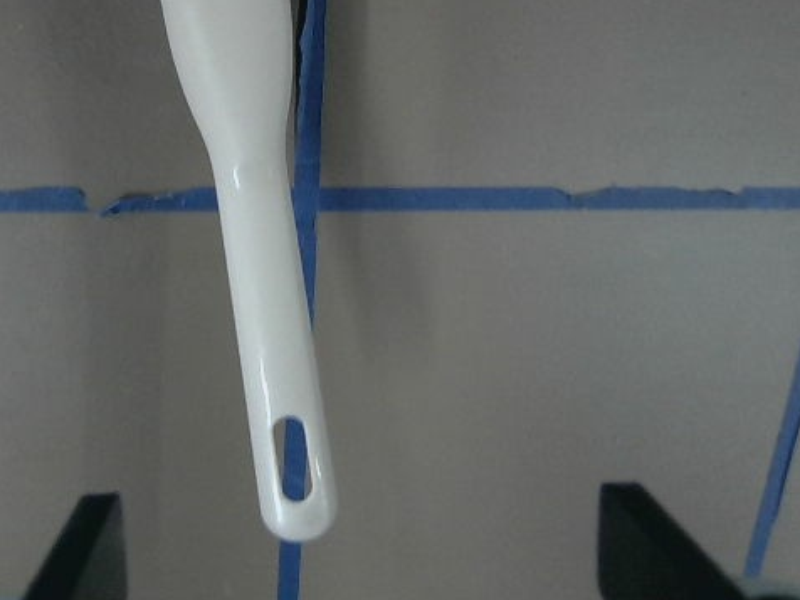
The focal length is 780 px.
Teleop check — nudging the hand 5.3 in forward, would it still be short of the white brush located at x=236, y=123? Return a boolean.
False

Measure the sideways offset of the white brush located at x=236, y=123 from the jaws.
For the white brush located at x=236, y=123: 31 mm to the left.

